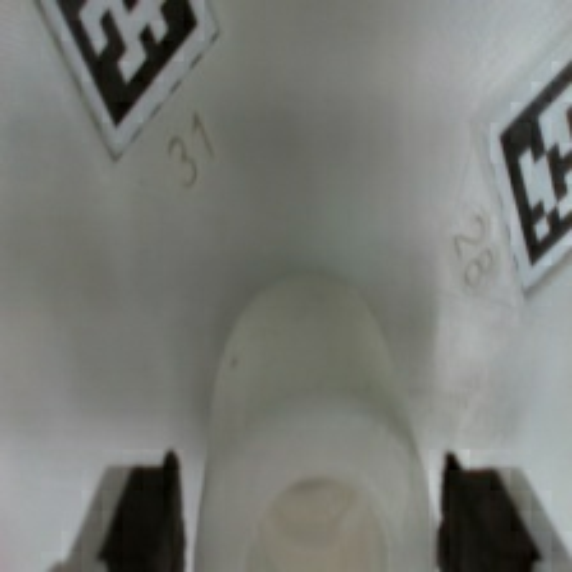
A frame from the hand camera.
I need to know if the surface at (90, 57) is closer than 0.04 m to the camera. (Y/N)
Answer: N
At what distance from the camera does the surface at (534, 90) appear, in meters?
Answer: Estimated at 0.08 m.
